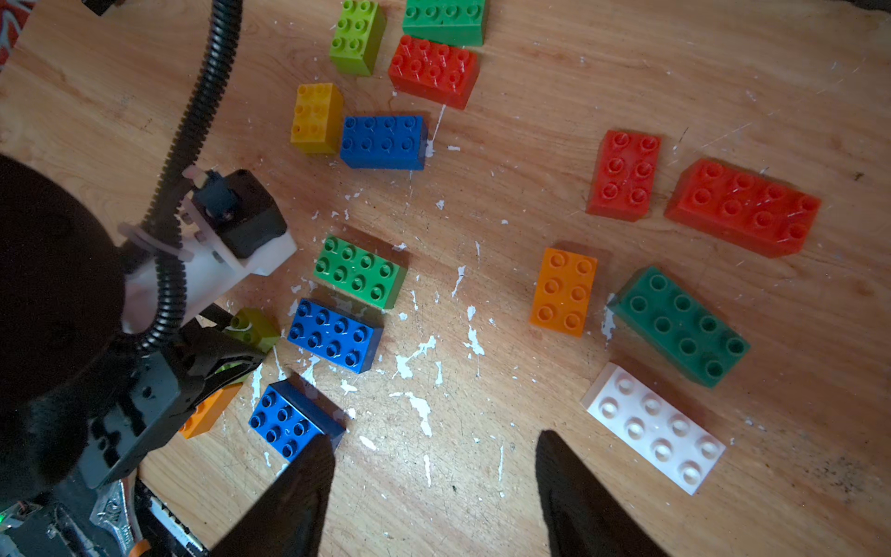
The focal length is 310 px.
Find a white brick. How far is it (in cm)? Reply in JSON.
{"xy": [653, 428], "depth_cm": 17.7}
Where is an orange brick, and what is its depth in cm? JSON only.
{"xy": [564, 291], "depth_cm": 19.7}
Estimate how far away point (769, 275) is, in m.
0.190
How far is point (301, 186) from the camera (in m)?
0.276
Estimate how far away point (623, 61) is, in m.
0.226
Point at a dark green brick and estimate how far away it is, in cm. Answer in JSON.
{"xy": [681, 326], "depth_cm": 18.0}
